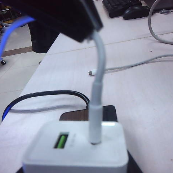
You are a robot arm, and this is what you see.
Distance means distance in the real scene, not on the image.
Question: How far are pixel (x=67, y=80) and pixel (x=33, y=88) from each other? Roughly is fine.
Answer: 7 centimeters.

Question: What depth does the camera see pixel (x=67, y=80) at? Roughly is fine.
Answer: 35 centimeters.

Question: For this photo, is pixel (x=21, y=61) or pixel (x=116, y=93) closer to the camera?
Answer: Pixel (x=116, y=93).

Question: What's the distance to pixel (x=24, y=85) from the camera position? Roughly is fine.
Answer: 211 centimeters.

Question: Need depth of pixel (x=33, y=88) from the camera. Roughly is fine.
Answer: 35 centimeters.

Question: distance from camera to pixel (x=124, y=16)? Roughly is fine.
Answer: 61 centimeters.

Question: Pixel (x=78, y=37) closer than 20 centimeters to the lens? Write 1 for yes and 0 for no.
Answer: 1

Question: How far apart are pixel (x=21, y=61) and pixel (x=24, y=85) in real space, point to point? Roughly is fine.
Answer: 90 centimeters.

